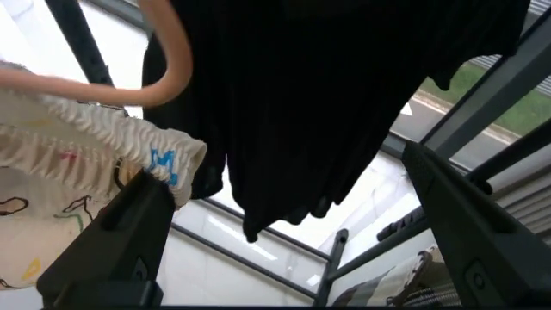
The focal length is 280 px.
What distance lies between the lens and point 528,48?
2.694 feet

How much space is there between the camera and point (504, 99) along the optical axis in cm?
90.7

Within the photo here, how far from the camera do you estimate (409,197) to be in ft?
4.177

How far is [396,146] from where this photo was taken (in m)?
1.362

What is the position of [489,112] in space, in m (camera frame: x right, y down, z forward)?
(0.740, -0.148, 0.958)

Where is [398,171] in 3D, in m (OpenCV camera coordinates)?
(0.592, 0.080, 1.348)

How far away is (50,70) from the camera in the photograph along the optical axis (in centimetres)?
128.9

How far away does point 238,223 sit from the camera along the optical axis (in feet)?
3.471

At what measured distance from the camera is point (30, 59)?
4.286ft

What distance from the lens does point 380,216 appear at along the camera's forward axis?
120.2 cm

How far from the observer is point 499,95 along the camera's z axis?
2.962 ft
